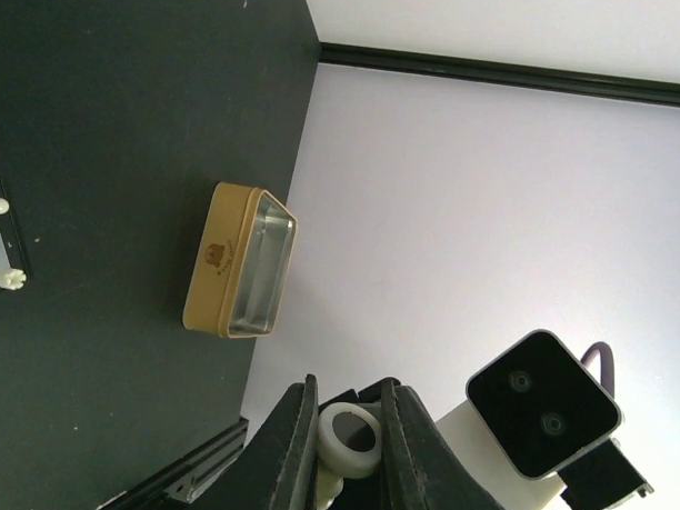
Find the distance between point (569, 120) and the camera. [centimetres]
The camera is 80.1 cm from point (569, 120).

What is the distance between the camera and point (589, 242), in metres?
Somewhere near 0.758 m.

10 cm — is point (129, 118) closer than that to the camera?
nope

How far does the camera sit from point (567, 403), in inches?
About 6.0 in.

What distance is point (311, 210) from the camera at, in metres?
Looks like 0.849 m.

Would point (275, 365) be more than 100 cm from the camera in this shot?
nope

